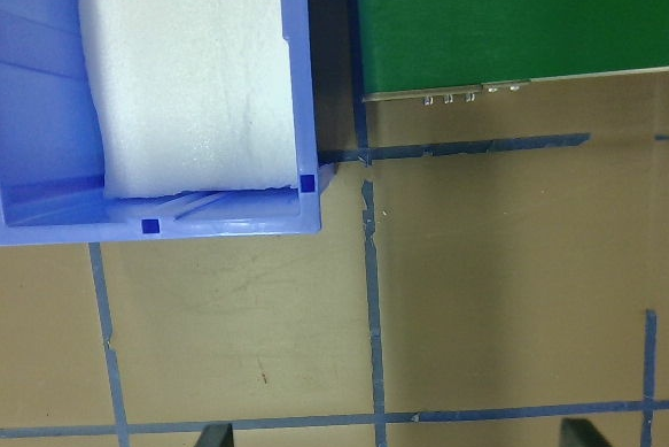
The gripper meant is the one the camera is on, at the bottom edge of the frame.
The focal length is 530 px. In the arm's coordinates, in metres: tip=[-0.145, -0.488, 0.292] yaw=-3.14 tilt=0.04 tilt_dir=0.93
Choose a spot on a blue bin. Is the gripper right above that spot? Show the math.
Blue bin: pixel (40, 132)
Where the gripper would land: (376, 259)
Offset right in the image ~ -0.222 m
Offset up in the image ~ 0.106 m
Image right, in the arm's axes = (cos(yaw), sin(yaw)) = (cos(-3.14), sin(-3.14)) = (-1.000, -0.002)
Image up, in the arm's axes = (-sin(yaw), cos(yaw)) = (0.002, -1.000)
Move = offset right * image right + offset up * image up = -0.222 * (-1.000, -0.002) + 0.106 * (0.002, -1.000) = (0.222, -0.106) m
New position = tip + move = (-0.145, -0.488) + (0.222, -0.106) = (0.077, -0.594) m
Length of the move = sqrt(0.222**2 + (-0.106)**2) = 0.246 m
Lined up (within 0.02 m)? 0.246 >= 0.02, so no
